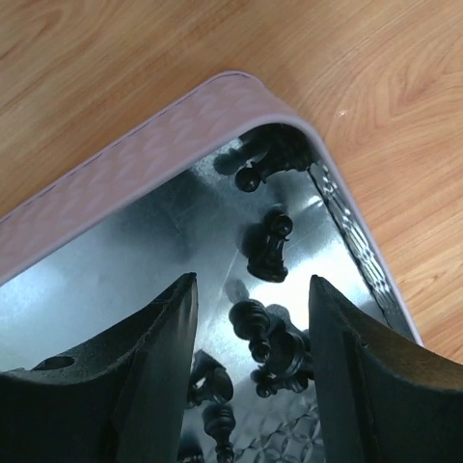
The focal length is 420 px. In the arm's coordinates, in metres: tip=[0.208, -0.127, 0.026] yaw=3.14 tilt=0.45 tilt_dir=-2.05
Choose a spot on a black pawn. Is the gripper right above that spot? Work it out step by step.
Black pawn: at (267, 267)
Spot straight below the gripper: (246, 267)
Error right in the image ~ 0.008 m
Error up in the image ~ 0.002 m
Image right, in the arm's axes = (cos(yaw), sin(yaw)) = (cos(3.14), sin(3.14)) = (-1.000, 0.002)
Image up, in the arm's axes = (-sin(yaw), cos(yaw)) = (-0.002, -1.000)
Move = error right * image right + error up * image up = 0.008 * (-1.000, 0.002) + 0.002 * (-0.002, -1.000) = (-0.008, -0.002) m
Target = tip + move = (0.208, -0.127) + (-0.008, -0.002) = (0.200, -0.129) m
Length of the move = sqrt((-0.008)**2 + (-0.002)**2) = 0.008 m
Lined up (within 0.02 m)? 0.008 < 0.02, so yes
